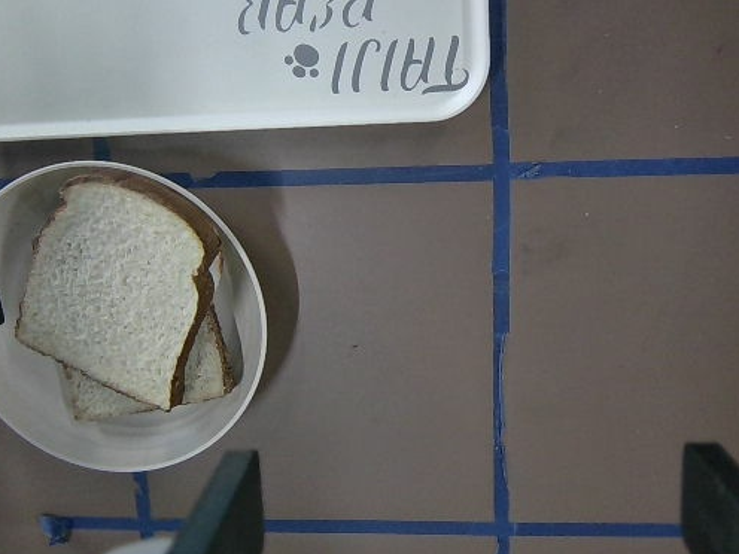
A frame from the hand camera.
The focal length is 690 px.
[request] Distance, please: fingertips to the plate at <17, 380>. In centimeters, please. Answer in JSON.
[reply] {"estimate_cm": 39.2}
[request] The bread at <119, 288>: how far in front of the fingers, along the direction the hand points, in centimeters? Answer in JSON.
[reply] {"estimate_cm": 24.0}
[request] In the left-right direction, how far is the bread at <119, 288> from the fingers, in centimeters? Answer in JSON. Use signs: + is left.
[reply] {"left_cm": 18.6}
